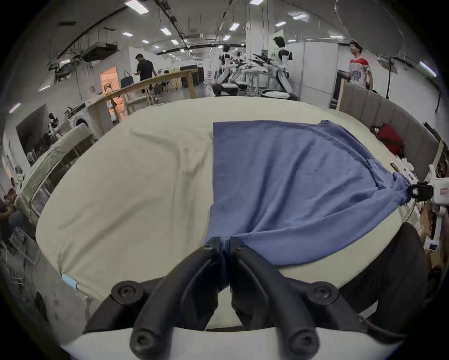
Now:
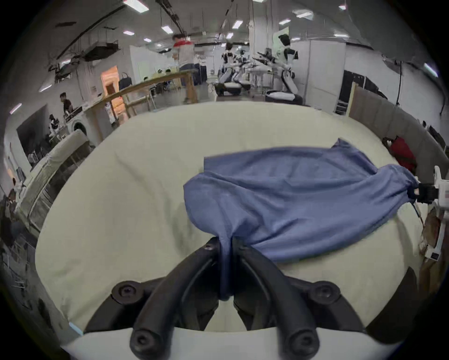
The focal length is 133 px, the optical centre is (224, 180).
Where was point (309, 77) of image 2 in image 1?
[303, 77]
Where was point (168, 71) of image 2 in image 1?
[166, 72]
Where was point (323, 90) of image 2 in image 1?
[316, 89]
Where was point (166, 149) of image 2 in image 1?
[178, 126]
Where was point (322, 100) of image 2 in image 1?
[316, 98]
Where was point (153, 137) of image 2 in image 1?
[163, 120]
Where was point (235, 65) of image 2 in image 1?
[232, 66]
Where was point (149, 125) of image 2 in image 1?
[157, 114]
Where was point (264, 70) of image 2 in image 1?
[260, 70]
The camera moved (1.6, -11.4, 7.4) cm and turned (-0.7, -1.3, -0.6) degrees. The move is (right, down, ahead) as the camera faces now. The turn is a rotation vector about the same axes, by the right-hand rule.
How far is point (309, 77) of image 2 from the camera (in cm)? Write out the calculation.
Same point in image 1: (303, 77)
Lens distortion: too large to triangulate
Estimated depth ≈ 207.2 cm
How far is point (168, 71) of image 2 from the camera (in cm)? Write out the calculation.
Same point in image 1: (166, 72)
Lens distortion: too large to triangulate
Estimated depth ≈ 407.5 cm
